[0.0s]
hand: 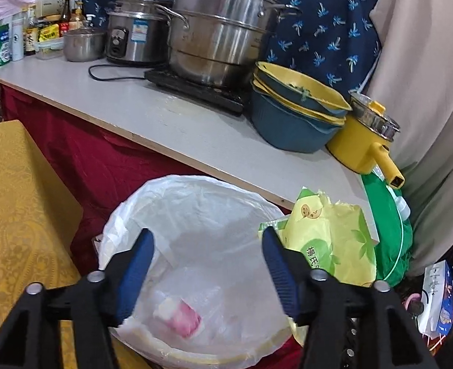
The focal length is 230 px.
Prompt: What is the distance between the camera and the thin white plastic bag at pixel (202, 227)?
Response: 37.9 centimetres.

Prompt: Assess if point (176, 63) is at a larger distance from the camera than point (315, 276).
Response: Yes.

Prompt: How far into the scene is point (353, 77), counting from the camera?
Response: 58.5 centimetres.

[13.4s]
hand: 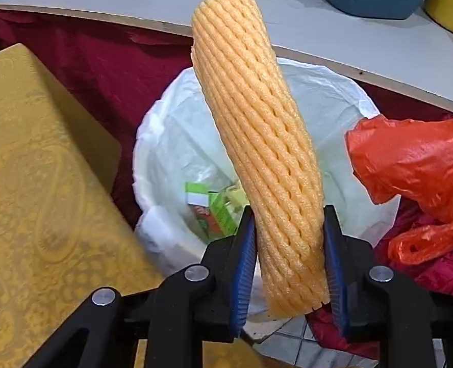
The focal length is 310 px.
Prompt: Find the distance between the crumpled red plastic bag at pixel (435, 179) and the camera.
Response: 12.4 centimetres.

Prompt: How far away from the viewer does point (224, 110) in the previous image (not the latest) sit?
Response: 53.2 centimetres.

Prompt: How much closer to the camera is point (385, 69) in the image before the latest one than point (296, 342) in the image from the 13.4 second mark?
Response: 34.3 centimetres.

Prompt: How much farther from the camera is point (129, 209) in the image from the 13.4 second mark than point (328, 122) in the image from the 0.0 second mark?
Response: 41.2 centimetres.

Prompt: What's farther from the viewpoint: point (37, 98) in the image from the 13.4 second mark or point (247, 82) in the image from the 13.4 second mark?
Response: Point (37, 98) in the image from the 13.4 second mark.

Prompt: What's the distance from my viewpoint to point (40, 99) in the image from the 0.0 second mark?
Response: 39.0 centimetres.

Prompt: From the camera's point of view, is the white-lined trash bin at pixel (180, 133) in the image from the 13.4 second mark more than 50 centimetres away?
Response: No.

